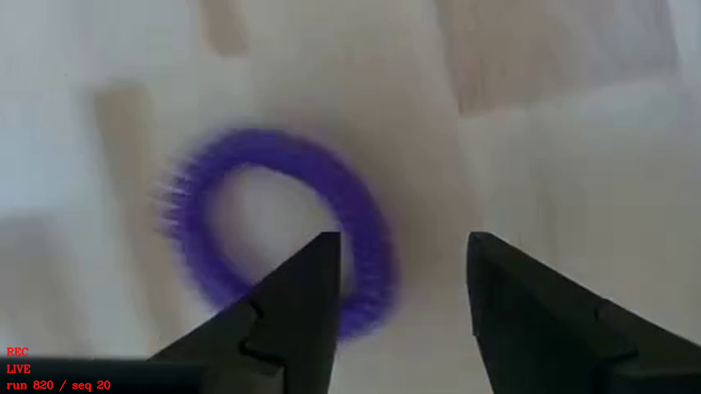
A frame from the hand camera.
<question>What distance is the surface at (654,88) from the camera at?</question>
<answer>Approximately 109 millimetres.</answer>
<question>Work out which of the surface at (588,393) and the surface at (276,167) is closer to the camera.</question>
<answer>The closer one is the surface at (588,393).</answer>
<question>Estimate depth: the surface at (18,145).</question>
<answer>I'd estimate 136 millimetres.</answer>
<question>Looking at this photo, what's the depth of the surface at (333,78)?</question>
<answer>Roughly 119 millimetres.</answer>
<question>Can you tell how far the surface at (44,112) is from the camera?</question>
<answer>133 millimetres or so.</answer>
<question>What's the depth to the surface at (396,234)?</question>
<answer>It's roughly 124 millimetres from the lens.</answer>
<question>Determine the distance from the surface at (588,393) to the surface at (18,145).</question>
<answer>Straight line: 140 millimetres.</answer>
